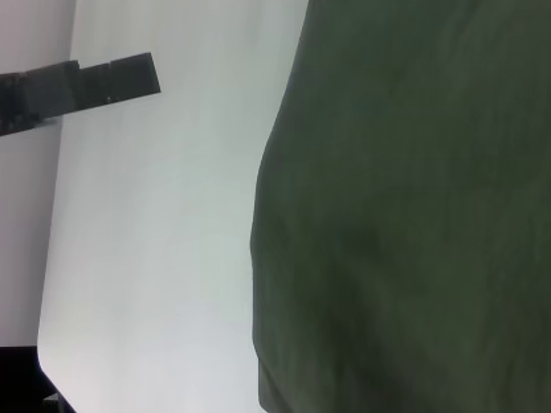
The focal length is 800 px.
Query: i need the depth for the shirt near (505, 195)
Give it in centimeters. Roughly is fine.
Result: 28
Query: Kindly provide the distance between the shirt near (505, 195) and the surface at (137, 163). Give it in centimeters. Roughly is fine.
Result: 38
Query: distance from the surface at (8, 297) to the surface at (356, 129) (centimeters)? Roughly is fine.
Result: 59
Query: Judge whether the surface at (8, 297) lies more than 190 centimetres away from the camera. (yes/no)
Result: No
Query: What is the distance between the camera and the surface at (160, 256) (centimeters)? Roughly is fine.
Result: 56
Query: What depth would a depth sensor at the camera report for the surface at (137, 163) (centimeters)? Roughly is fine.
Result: 61
